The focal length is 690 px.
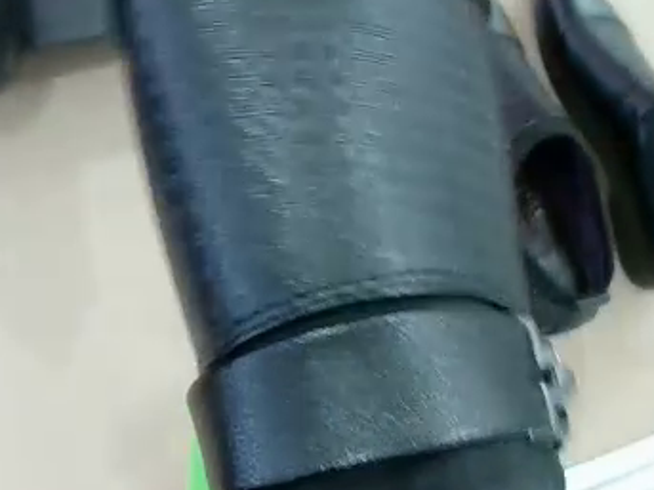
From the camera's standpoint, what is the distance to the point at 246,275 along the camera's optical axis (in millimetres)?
101

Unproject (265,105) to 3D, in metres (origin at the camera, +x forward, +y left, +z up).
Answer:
(0.105, 0.009, 0.022)

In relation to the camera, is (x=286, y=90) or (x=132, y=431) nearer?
(x=286, y=90)

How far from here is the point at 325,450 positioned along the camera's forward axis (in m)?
0.09

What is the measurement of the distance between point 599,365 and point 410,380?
452 millimetres

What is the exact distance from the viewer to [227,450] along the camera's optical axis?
0.323ft

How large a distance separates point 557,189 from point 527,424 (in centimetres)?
35.2

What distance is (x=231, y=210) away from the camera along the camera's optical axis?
0.340 feet

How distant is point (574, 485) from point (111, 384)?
0.45 metres

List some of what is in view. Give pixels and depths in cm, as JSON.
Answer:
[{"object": "black shoe", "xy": [325, 203], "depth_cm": 10.1}]

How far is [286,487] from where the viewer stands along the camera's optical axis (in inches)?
3.68

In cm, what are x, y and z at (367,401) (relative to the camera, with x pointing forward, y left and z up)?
(9.2, -0.6, -2.1)

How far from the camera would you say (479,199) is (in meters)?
0.11

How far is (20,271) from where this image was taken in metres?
0.43

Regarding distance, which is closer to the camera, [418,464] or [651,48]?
[418,464]

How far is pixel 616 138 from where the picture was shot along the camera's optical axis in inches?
18.24

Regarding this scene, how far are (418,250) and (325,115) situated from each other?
0.03 metres

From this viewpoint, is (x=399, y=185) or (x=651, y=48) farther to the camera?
(x=651, y=48)
